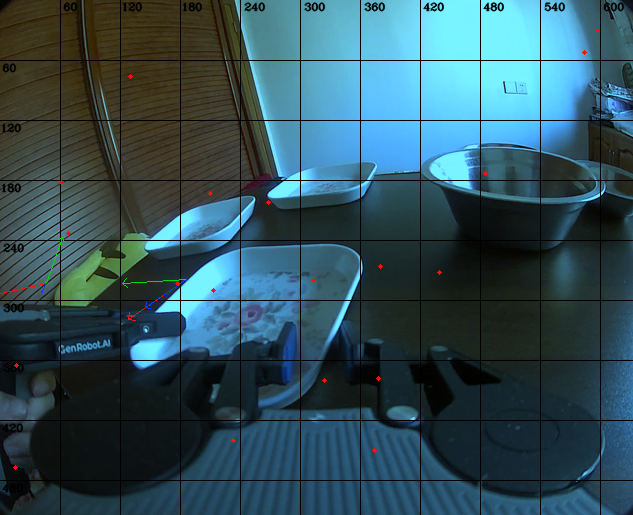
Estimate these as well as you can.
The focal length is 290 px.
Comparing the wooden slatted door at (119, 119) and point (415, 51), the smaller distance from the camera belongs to the wooden slatted door at (119, 119).
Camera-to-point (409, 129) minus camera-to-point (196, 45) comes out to nine hundred sixty-seven millimetres.
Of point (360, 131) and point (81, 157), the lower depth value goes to point (81, 157).
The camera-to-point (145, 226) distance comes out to eight hundred nineteen millimetres.
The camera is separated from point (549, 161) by two hundred thirty-one millimetres.
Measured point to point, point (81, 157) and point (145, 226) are three hundred twenty millimetres apart.
